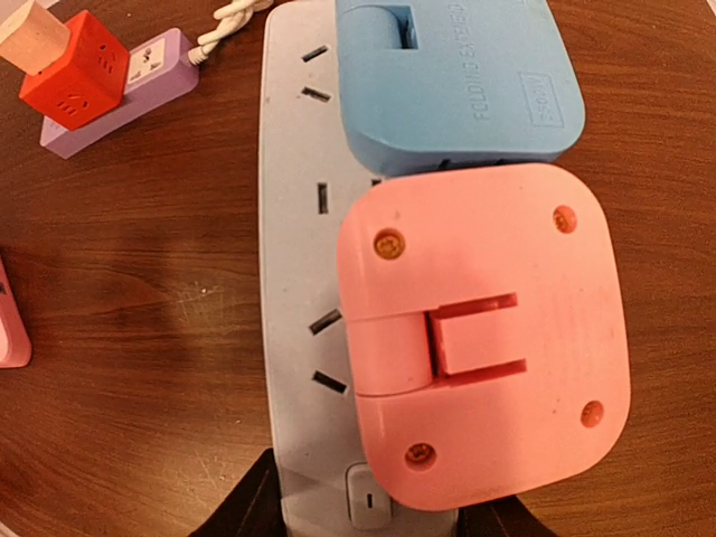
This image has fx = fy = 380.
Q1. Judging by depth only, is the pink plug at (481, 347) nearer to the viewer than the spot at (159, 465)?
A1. Yes.

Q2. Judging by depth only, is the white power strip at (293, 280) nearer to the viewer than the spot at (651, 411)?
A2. Yes.

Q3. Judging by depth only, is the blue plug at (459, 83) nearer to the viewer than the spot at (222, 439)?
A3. Yes.

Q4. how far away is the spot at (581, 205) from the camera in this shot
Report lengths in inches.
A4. 2.7 inches.

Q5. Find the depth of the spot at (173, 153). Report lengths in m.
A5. 0.243 meters.

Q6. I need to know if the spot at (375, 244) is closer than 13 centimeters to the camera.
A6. Yes.

